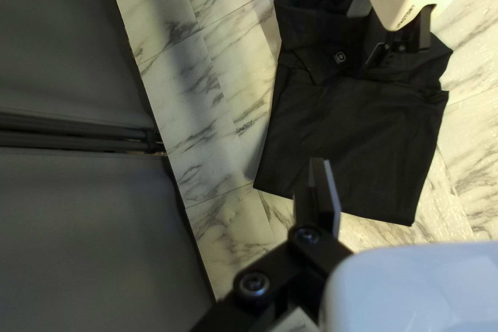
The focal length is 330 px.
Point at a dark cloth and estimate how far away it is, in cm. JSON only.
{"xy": [355, 118], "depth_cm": 52.8}
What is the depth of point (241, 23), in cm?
60.9
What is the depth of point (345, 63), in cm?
54.2
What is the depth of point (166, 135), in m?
0.661
